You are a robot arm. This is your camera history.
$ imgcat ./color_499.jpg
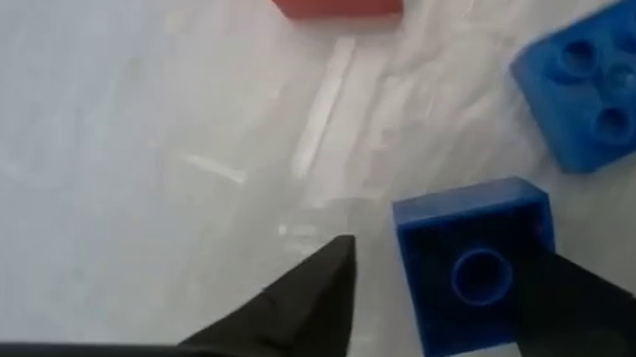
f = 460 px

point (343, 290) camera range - 0.090 m
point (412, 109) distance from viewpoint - 0.125 m
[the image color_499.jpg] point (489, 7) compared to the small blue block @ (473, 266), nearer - the small blue block @ (473, 266)
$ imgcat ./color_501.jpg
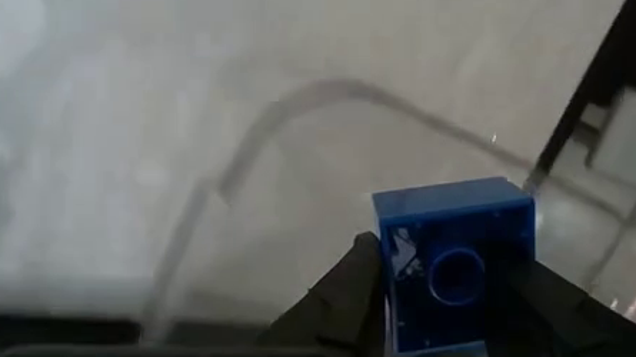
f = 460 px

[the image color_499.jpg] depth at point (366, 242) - 0.128 m
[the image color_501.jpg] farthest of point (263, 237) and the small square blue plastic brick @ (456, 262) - point (263, 237)
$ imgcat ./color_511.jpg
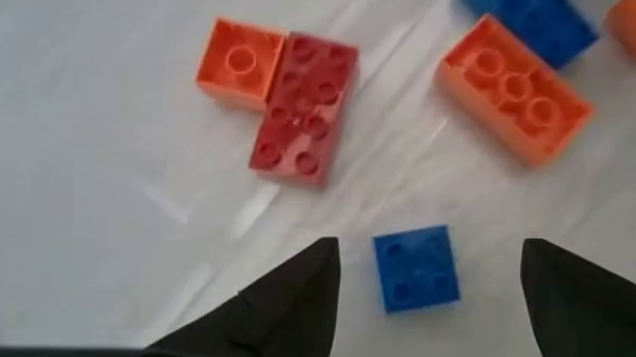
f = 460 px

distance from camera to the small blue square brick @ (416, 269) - 0.184 m
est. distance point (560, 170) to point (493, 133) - 0.037 m
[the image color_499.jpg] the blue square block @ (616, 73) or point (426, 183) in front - the blue square block @ (616, 73)
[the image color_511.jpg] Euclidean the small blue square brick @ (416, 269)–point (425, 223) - 0.033 m
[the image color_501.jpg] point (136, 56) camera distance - 0.219 m
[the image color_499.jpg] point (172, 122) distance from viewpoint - 0.140 m
